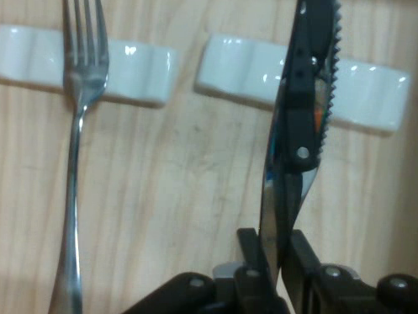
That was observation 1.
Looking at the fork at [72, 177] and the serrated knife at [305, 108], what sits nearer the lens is the serrated knife.
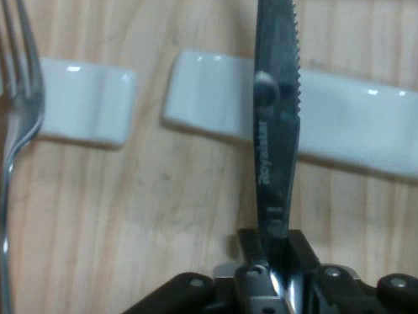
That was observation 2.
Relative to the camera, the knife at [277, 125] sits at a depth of 0.180 m.
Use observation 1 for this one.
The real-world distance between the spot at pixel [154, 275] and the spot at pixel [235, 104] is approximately 0.111 m.
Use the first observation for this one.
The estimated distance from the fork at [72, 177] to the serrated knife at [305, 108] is 0.190 m.
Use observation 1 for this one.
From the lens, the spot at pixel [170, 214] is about 0.297 m away.
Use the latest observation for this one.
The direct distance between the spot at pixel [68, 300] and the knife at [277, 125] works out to 0.126 m.
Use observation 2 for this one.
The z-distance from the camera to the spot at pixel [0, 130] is 0.220 m.
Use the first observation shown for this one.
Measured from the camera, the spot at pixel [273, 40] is 0.299 m away.
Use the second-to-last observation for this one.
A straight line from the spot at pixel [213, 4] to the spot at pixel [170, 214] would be 0.127 m long.
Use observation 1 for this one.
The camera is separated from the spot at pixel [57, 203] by 0.305 m.
